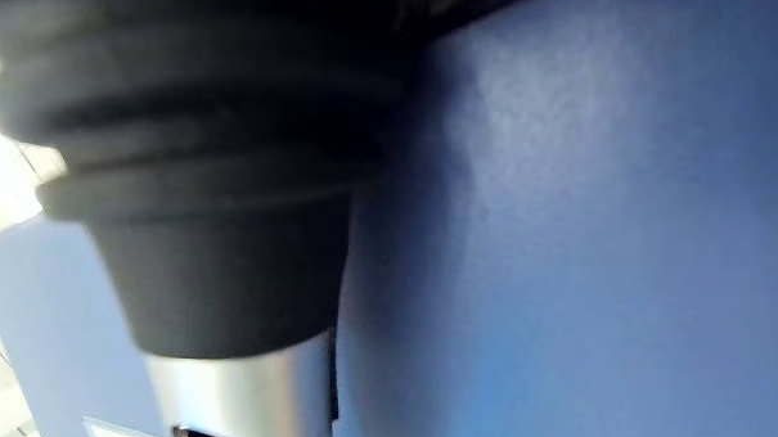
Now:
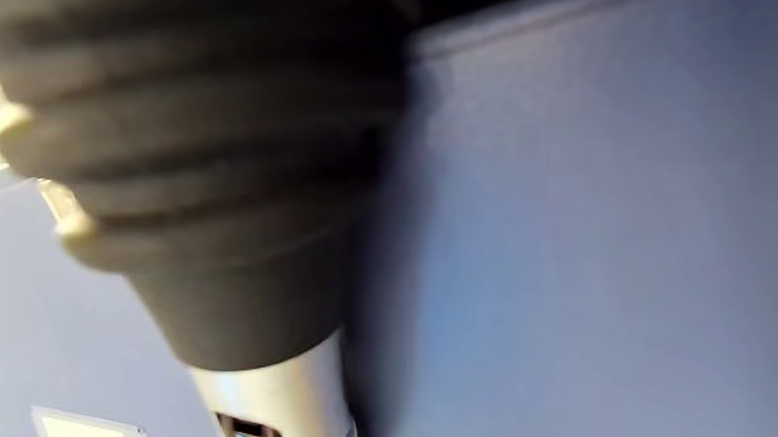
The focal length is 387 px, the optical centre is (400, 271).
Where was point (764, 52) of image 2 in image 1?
out of view
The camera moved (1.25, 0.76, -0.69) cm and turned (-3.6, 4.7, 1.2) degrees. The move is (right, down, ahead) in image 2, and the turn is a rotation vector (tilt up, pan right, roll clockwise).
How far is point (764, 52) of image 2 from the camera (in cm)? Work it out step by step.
Same point in image 1: out of view, so can't triangulate
Depth ≈ 6.2 cm
